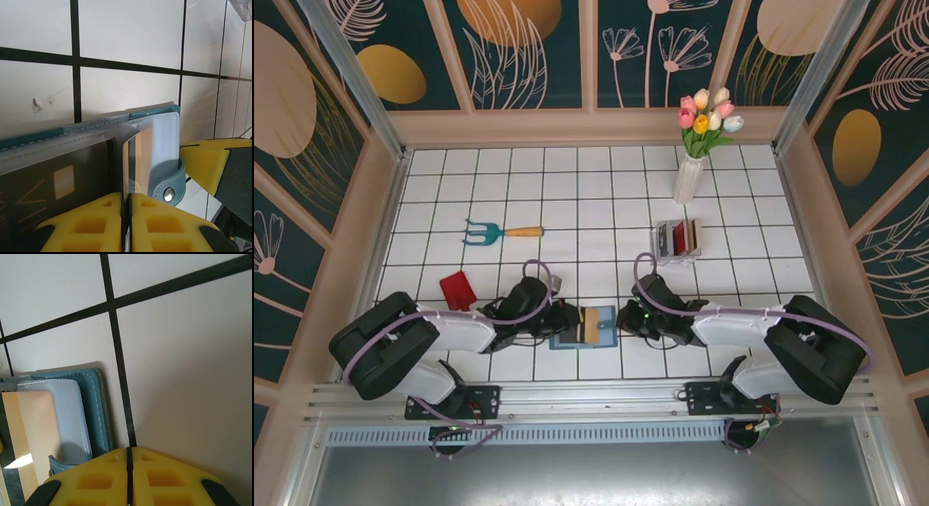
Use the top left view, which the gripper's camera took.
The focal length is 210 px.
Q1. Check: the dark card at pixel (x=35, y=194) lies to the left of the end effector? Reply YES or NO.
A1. YES.

